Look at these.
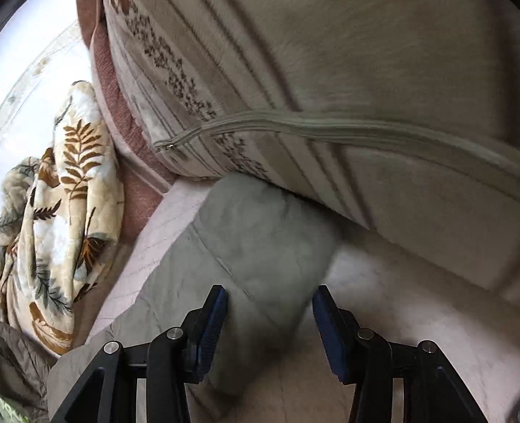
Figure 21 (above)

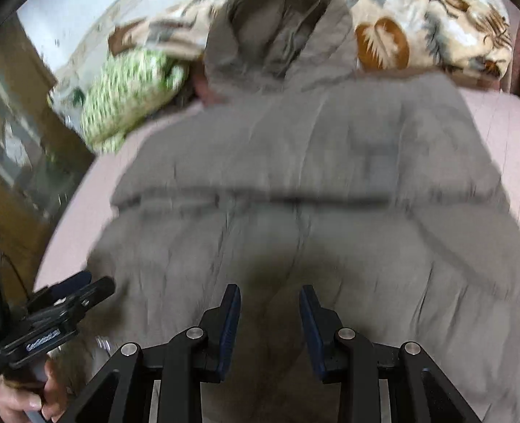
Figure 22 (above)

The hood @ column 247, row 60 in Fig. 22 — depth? 327 mm.
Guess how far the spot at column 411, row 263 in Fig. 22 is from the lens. 118 mm.
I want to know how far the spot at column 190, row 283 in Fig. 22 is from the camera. 174 mm.
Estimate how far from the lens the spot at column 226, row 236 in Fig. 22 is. 192 mm.
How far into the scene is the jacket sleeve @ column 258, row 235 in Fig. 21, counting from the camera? 130 mm.
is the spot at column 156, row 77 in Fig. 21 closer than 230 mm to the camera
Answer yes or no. Yes.
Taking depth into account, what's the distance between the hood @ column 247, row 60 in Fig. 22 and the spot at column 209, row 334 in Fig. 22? 403 mm.
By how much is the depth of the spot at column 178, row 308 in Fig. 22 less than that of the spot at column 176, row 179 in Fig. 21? 216 mm.
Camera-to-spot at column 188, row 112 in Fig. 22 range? 541 mm.
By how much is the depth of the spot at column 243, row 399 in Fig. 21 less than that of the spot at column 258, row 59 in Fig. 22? 252 mm.
